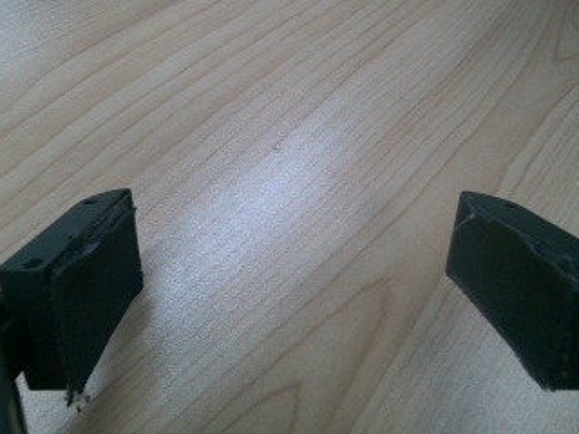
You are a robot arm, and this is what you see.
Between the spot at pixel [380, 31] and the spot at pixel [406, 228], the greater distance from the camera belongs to the spot at pixel [380, 31].
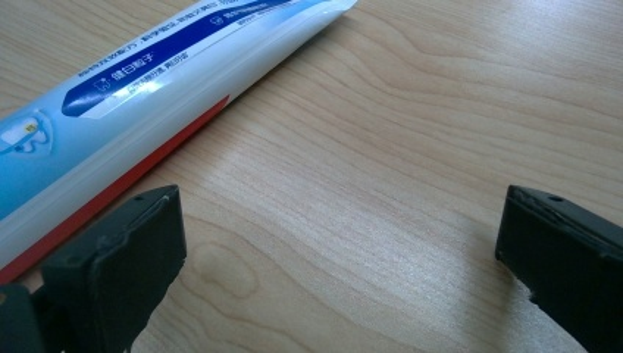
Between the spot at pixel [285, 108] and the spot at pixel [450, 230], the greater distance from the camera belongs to the spot at pixel [285, 108].
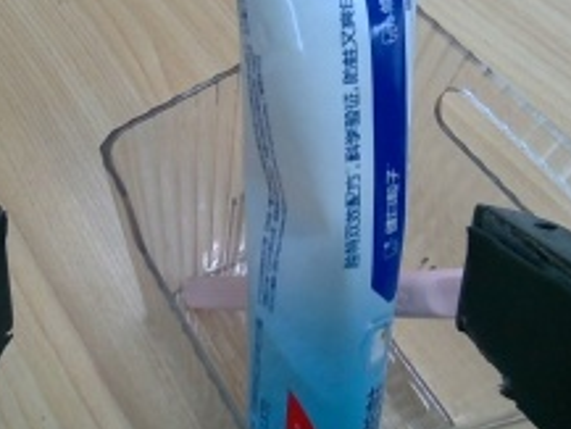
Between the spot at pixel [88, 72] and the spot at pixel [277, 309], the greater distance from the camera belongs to the spot at pixel [88, 72].
